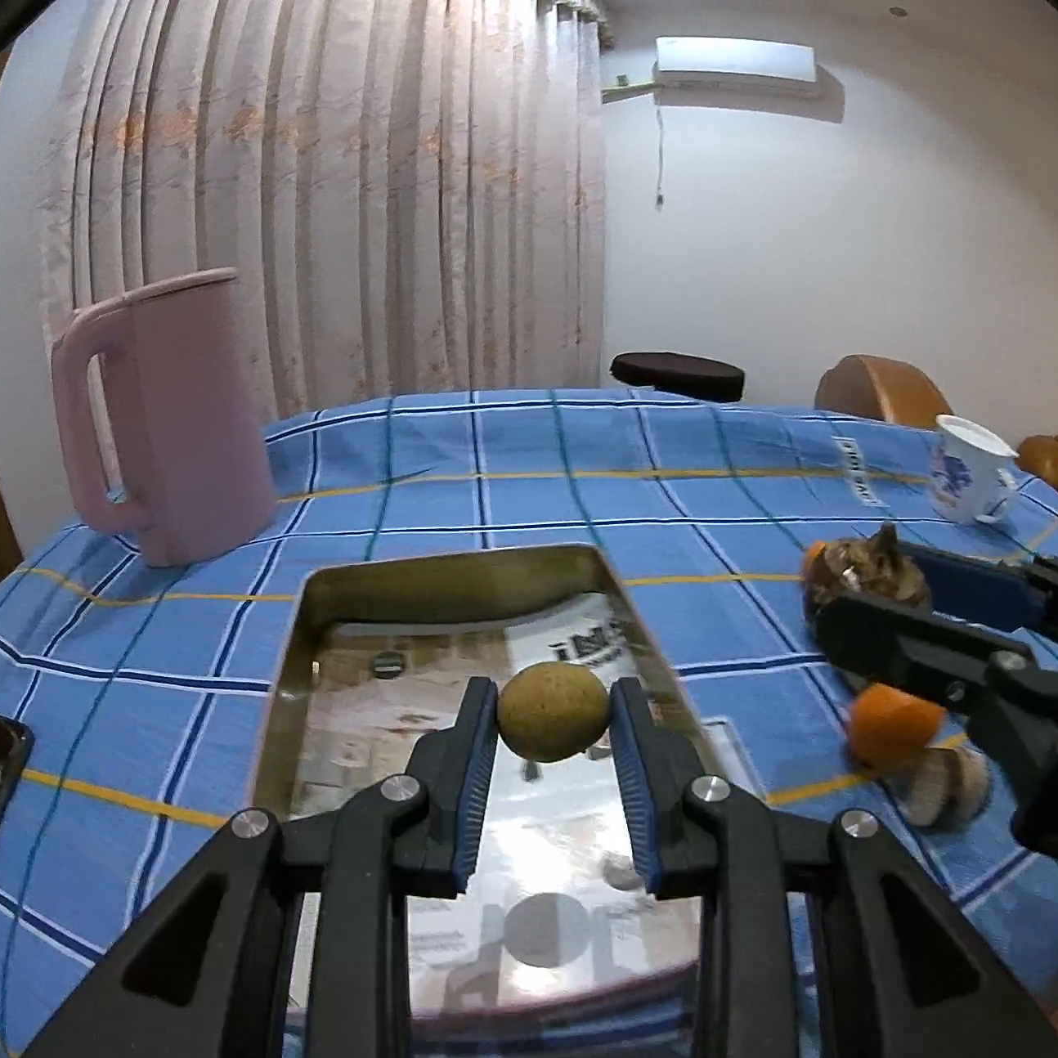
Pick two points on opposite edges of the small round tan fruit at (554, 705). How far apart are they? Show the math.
Physical size ≈ 2.3 cm
Opposite edges: (554, 662), (554, 762)
Size in pixels = 762 − 662 = 100 px
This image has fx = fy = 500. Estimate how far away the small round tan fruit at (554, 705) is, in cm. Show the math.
Depth = focal length × physical size ÷ size in pixels = 500 × 2.3 ÷ 100 = 11.5 cm
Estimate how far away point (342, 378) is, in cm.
117.0
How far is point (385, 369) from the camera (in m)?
1.287
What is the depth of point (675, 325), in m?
2.402
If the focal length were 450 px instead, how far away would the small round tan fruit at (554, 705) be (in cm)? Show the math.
Depth = focal length × physical size ÷ size in pixels = 450 × 2.3 ÷ 100 = 10.3 cm
